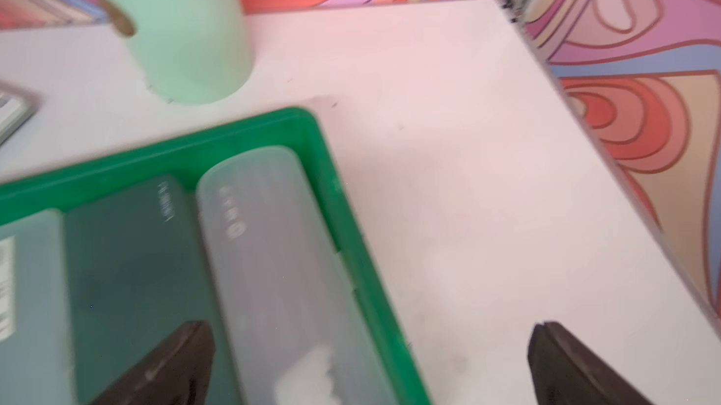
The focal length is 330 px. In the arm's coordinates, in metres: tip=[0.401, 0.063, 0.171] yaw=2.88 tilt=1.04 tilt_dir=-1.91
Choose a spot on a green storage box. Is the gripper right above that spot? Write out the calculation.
Green storage box: pixel (99, 179)
Going straight down, the gripper lands at: (356, 363)
Gap right in the picture ≈ -0.189 m
Gap up in the picture ≈ 0.102 m
Picture right, in the arm's axes = (cos(yaw), sin(yaw)) = (cos(2.88), sin(2.88)) = (-0.966, 0.259)
Picture up, in the arm's axes = (-sin(yaw), cos(yaw)) = (-0.259, -0.966)
Move = gap right × picture right + gap up × picture up = -0.189 × (-0.966, 0.259) + 0.102 × (-0.259, -0.966) = (0.156, -0.147) m
New position = tip + move = (0.401, 0.063) + (0.156, -0.147) = (0.557, -0.084) m
Distance to move = √(0.156² + (-0.147)²) = 0.214 m
Lined up (within 0.02 m)? 0.214 ≥ 0.02, so no
